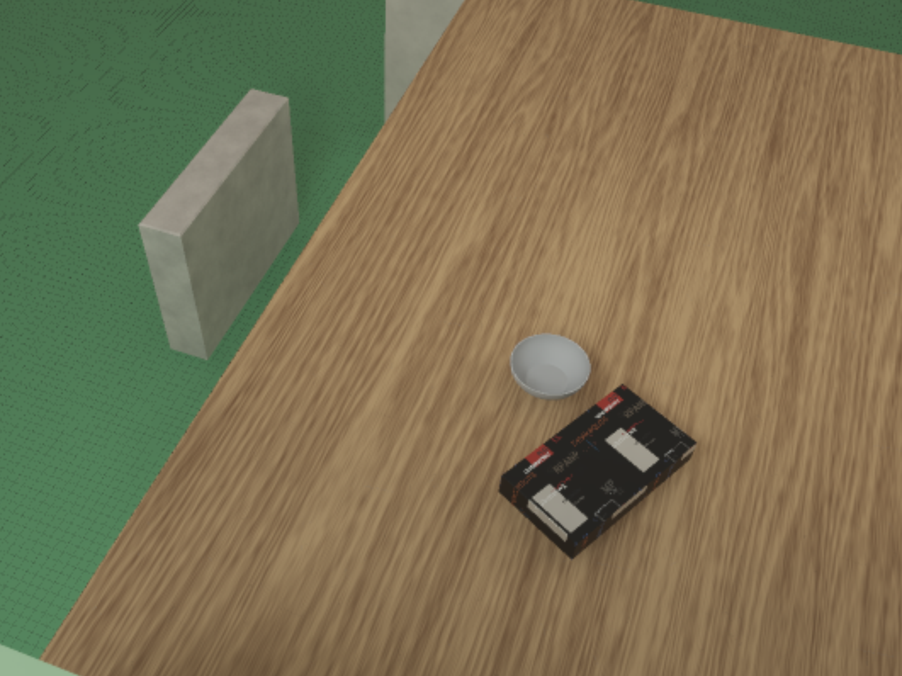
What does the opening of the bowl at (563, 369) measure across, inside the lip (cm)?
8.6

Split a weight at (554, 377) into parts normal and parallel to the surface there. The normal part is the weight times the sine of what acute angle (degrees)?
89

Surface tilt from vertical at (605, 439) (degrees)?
90

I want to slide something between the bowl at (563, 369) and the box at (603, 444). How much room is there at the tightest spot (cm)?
2.5

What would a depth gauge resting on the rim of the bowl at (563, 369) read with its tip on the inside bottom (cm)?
2.9

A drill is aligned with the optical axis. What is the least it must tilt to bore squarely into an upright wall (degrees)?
48

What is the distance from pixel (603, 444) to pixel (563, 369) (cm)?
12.7

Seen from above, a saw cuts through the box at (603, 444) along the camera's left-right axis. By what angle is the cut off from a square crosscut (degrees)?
44

